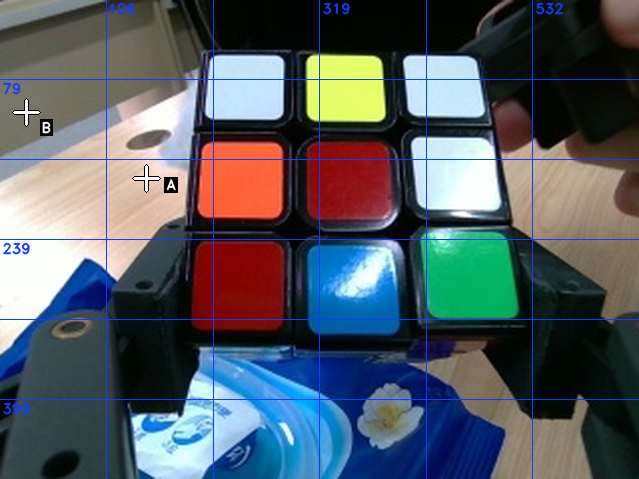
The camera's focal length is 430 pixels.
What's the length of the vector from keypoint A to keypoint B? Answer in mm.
1280 millimeters
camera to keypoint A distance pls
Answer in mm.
376 millimeters
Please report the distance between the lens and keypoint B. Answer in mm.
1318 millimeters
